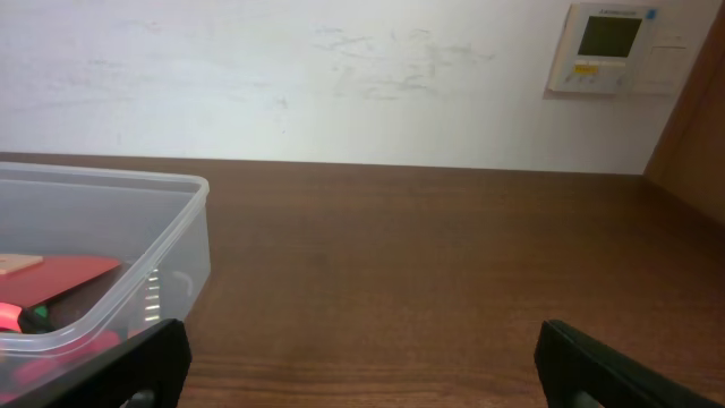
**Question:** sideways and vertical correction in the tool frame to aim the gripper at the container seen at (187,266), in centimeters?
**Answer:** 14.2 cm left; 10.1 cm down

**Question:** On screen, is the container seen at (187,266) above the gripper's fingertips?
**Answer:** yes

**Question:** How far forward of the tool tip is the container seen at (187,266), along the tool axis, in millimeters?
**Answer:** approximately 178 mm

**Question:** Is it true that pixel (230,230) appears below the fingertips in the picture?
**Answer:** no

